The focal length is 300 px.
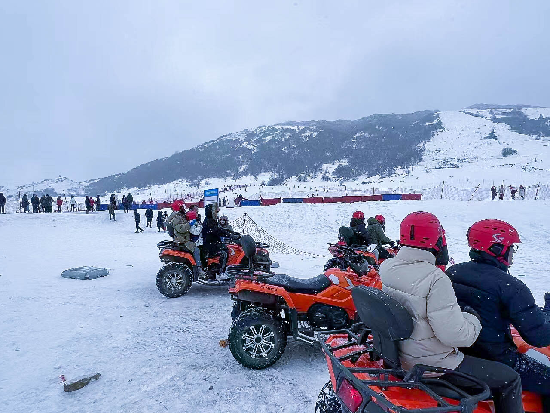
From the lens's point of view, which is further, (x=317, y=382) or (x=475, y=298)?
(x=317, y=382)

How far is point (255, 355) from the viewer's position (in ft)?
10.9

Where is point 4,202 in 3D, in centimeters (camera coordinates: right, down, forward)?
(-1844, -25, 2078)

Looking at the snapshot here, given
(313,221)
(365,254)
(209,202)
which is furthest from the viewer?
(313,221)

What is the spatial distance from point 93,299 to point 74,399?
11.1 feet

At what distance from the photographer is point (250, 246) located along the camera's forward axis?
13.5ft

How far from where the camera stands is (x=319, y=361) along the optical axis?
3.60 meters

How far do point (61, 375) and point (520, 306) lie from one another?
13.5ft

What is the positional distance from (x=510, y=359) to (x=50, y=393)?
12.6ft

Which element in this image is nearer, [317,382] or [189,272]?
[317,382]

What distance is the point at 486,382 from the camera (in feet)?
5.81

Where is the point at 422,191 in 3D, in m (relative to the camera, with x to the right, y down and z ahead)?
(16.88, -1.75, 34.97)

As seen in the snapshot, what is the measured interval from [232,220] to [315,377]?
17.9 m

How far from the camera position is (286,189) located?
61844 mm

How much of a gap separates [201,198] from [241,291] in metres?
29.9

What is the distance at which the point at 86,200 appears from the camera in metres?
23.7

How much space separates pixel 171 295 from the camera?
5922 millimetres

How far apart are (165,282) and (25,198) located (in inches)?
984

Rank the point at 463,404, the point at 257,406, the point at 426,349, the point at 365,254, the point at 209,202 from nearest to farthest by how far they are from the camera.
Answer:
the point at 463,404 → the point at 426,349 → the point at 257,406 → the point at 365,254 → the point at 209,202

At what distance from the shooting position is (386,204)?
21047mm

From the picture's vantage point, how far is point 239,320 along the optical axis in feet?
10.9

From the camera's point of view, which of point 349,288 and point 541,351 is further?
point 349,288

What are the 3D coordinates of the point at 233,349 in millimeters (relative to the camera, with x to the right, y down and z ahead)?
(-454, 1551, 3301)
